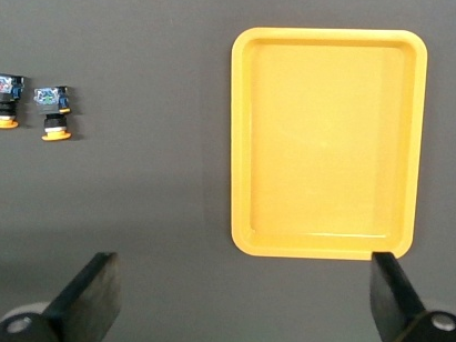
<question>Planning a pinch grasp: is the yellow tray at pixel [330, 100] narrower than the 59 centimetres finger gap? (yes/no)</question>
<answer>yes</answer>
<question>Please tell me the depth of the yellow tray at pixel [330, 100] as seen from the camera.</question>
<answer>0.620 metres</answer>
